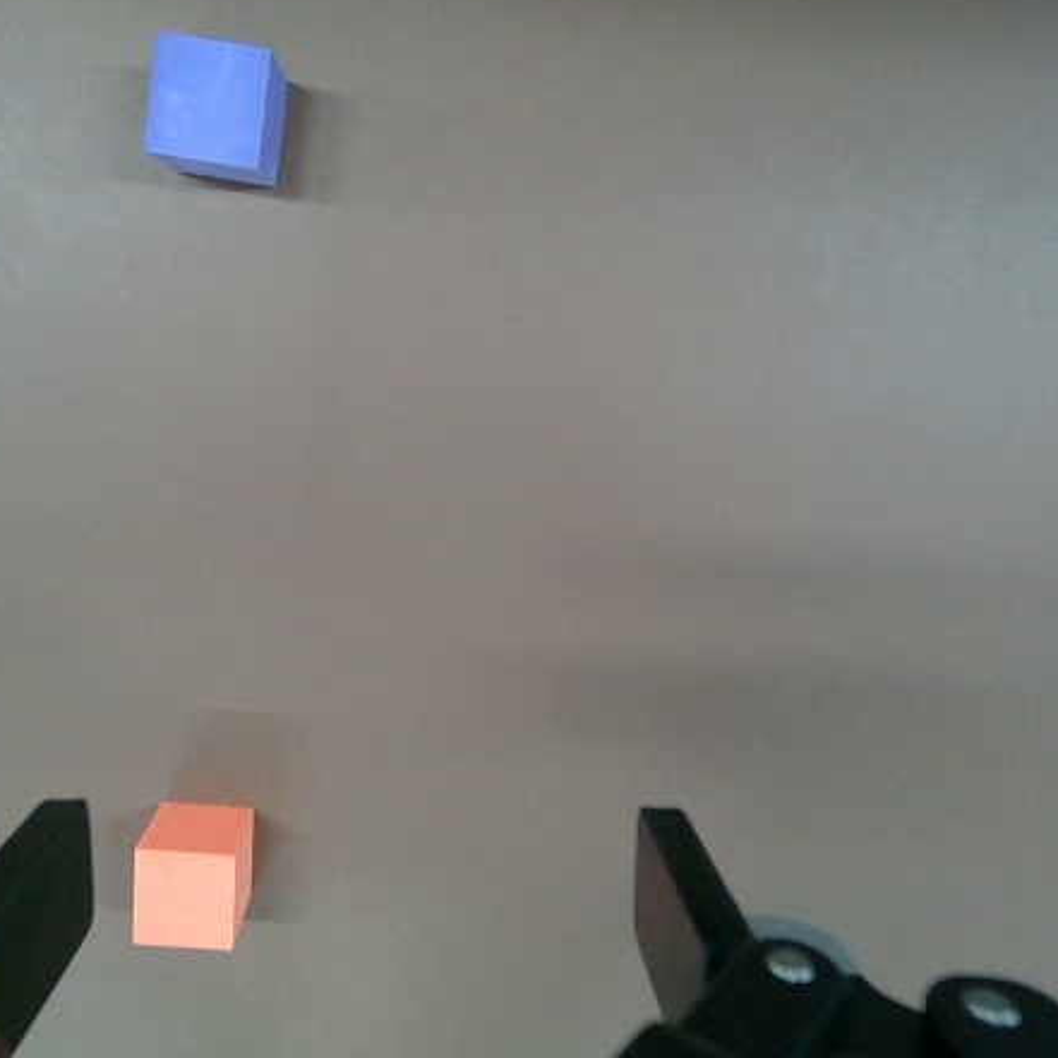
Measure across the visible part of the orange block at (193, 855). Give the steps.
Real span ≈ 8.2 cm
Endpoints: (189, 945), (196, 804)
Span in the image = √((196 − 189)² + (945 − 804)²) = 141 px
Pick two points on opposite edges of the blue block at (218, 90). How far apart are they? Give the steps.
Real span ≈ 6.6 cm
Endpoints: (207, 176), (225, 43)
Span in the image = √((225 − 207)² + (176 − 43)²) = 134 px
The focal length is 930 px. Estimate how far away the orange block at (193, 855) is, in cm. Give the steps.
Depth = focal length × real span ÷ span in the image = 930 × 8.2 ÷ 141 = 54.1 cm
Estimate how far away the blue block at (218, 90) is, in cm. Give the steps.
Depth = focal length × real span ÷ span in the image = 930 × 6.6 ÷ 134 = 45.8 cm
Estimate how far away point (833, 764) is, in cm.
60.2
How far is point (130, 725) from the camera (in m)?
0.59
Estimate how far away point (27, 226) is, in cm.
53.7
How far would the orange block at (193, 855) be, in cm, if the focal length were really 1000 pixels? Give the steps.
Depth = focal length × real span ÷ span in the image = 1000 × 8.2 ÷ 141 = 58.2 cm
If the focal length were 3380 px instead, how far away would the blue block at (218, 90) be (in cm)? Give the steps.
Depth = focal length × real span ÷ span in the image = 3380 × 6.6 ÷ 134 = 166.5 cm
